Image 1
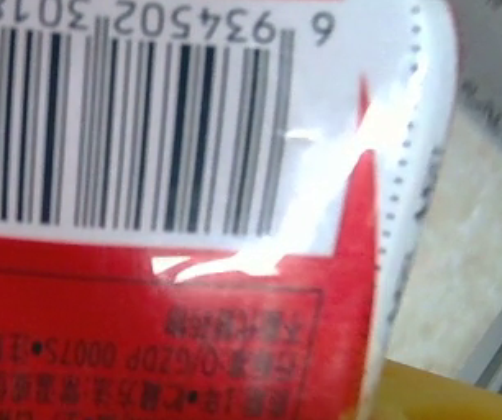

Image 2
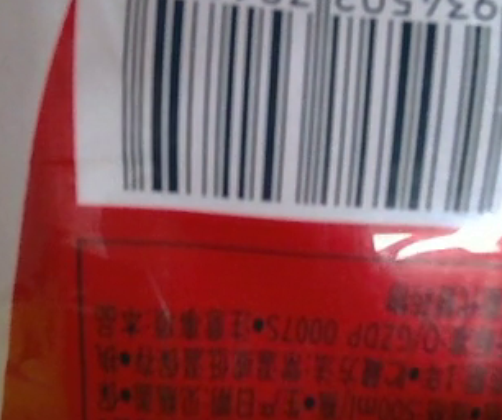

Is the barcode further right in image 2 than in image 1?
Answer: Yes
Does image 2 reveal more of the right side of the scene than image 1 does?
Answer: No
